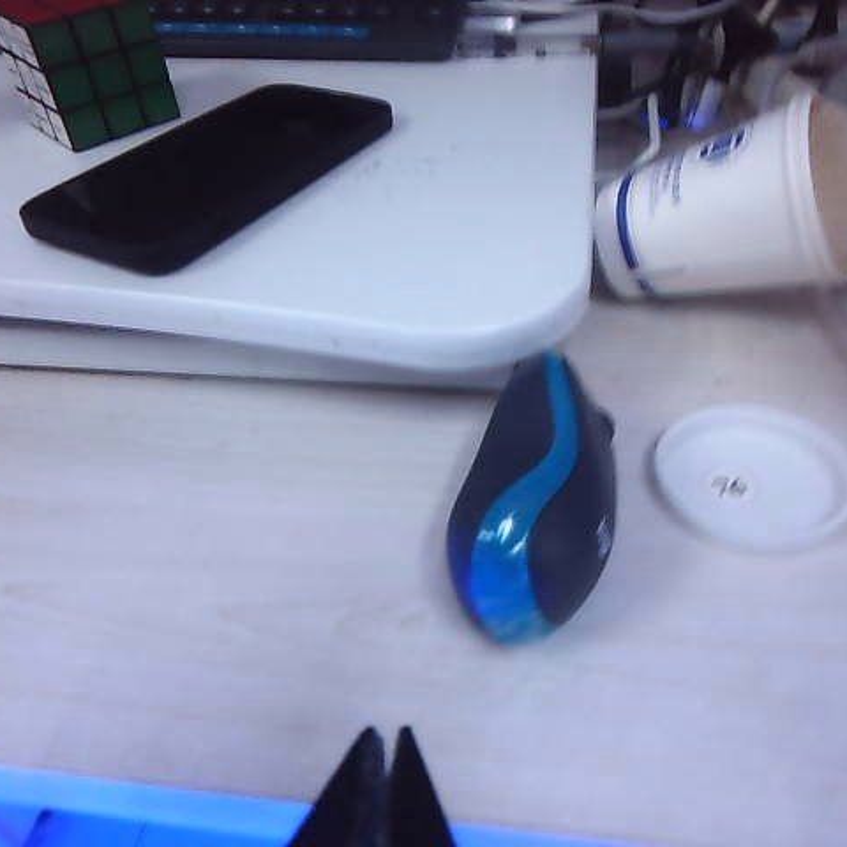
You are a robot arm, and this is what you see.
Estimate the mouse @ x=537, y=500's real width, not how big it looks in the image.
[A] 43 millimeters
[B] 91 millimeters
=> A
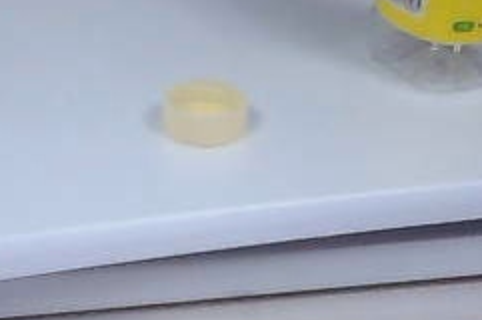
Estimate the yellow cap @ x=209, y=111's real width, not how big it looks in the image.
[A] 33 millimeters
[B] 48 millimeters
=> A
